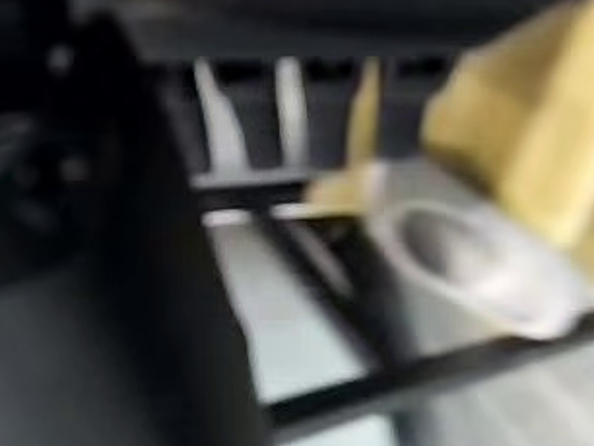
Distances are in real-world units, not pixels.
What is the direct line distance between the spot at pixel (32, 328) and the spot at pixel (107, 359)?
9 millimetres
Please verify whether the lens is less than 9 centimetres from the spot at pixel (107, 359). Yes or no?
Yes
